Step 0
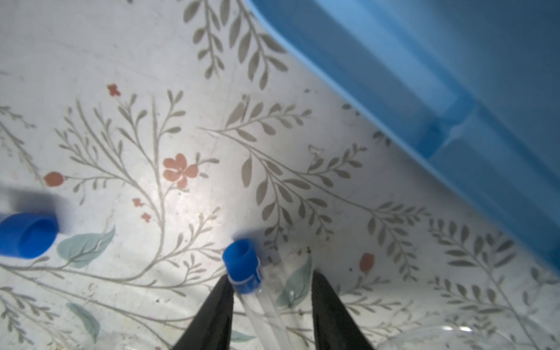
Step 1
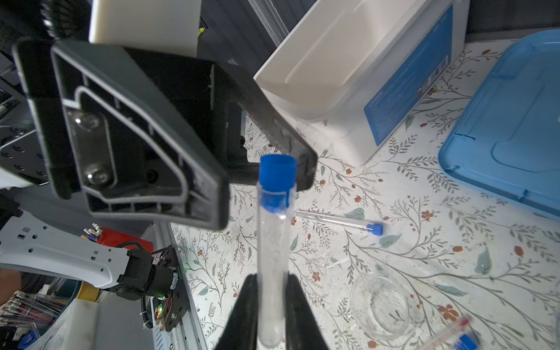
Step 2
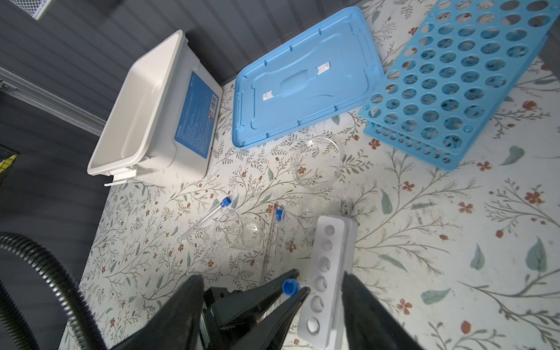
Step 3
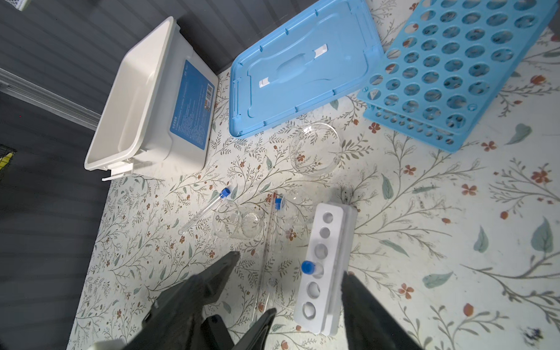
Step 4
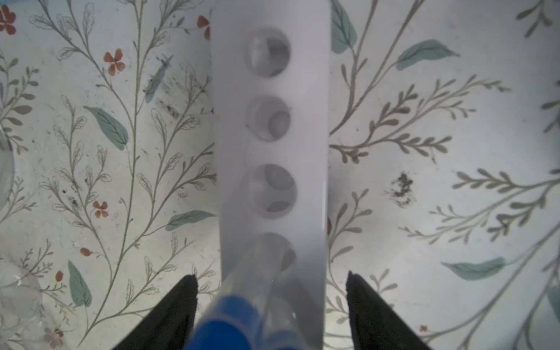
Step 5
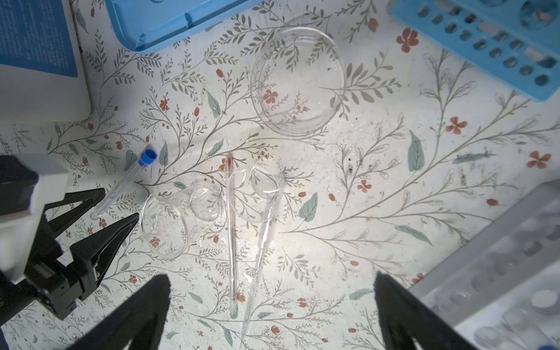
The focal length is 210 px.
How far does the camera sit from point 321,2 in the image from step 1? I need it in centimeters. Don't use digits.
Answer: Forty-one centimetres
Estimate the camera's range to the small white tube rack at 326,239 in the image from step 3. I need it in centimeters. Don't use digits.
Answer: Twenty-seven centimetres
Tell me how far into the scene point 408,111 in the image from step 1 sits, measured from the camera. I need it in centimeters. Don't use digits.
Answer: Thirty-six centimetres
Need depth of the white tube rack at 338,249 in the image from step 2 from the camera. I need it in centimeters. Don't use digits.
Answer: Twenty-seven centimetres
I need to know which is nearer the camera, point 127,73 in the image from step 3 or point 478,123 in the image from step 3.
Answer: Point 478,123 in the image from step 3
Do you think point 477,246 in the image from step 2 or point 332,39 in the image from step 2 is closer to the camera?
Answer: Point 477,246 in the image from step 2
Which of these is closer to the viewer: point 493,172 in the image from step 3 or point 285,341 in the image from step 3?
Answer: Point 493,172 in the image from step 3
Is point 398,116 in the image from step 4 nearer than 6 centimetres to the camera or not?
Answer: No
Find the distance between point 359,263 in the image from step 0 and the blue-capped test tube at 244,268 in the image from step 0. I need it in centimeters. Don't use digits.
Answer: Five centimetres
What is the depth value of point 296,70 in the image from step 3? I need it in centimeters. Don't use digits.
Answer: Forty-four centimetres
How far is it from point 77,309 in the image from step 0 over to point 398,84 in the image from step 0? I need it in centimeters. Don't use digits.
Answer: Seventeen centimetres
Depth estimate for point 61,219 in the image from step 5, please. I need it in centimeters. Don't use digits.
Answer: Twenty-four centimetres
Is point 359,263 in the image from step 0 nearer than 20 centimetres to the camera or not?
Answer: Yes
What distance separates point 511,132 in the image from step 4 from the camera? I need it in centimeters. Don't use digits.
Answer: Ten centimetres
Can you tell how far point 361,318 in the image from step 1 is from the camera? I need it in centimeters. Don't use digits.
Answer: Twenty-nine centimetres
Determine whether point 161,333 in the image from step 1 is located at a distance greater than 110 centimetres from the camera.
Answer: No
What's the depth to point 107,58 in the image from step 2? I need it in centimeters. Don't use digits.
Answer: Fifty-eight centimetres
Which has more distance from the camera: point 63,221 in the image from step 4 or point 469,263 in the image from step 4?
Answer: Point 63,221 in the image from step 4
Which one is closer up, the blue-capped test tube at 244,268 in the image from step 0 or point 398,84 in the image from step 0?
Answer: Point 398,84 in the image from step 0
